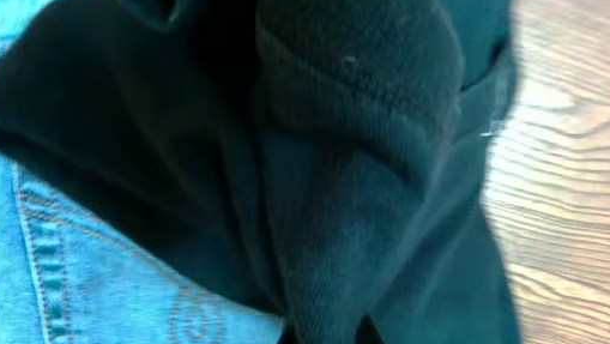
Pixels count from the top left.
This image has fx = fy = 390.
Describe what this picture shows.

A dark, bunched-up piece of fabric is seen close up, with light blue denim on the left and a wood-grain surface on the right.

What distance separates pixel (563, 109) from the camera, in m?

0.255 m

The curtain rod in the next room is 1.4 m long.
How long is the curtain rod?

1.4 m

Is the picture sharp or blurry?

Somewhat blurry

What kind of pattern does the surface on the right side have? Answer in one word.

Woodgrain

